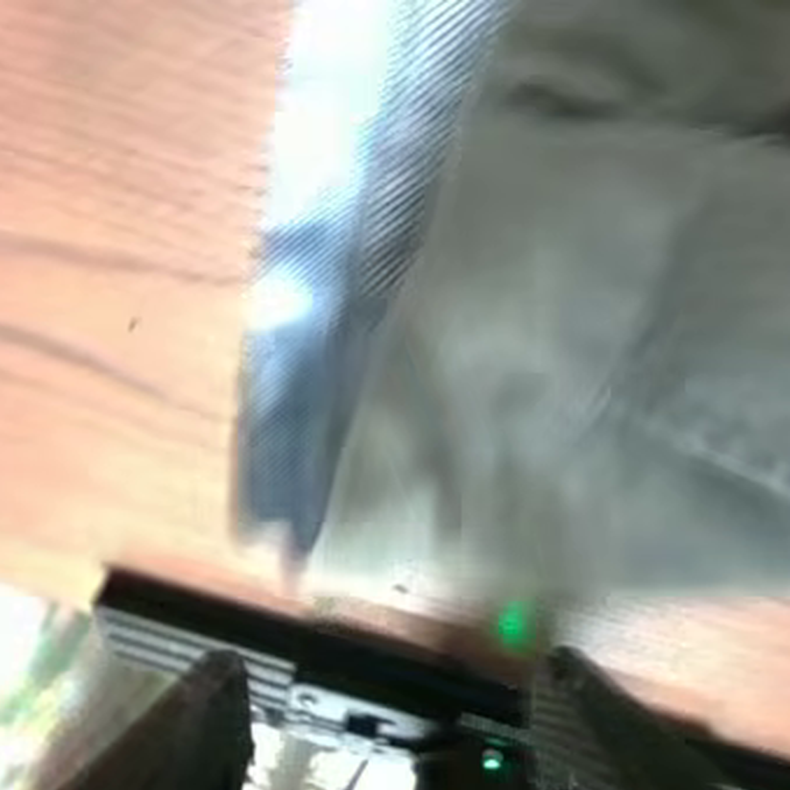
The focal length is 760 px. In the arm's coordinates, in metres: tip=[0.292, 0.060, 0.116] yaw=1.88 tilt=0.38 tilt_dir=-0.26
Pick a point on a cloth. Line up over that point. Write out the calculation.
Cloth: pixel (751, 376)
Where the gripper would land: (503, 193)
Gap right in the image ≈ 0.071 m
Gap up in the image ≈ -0.041 m
Image right, in the arm's axes = (cos(yaw), sin(yaw)) = (cos(1.88), sin(1.88)) = (-0.304, 0.953)
Image up, in the arm's axes = (-sin(yaw), cos(yaw)) = (-0.953, -0.304)
Move = gap right × image right + gap up × image up = 0.071 × (-0.304, 0.953) + (-0.041) × (-0.953, -0.304) = (0.017, 0.080) m
Target = tip + move = (0.292, 0.060) + (0.017, 0.080) = (0.309, 0.140) m
Length of the move = √(0.017² + 0.080²) = 0.082 m
Already lined up (within 0.02 m)? 0.082 ≥ 0.02, so no
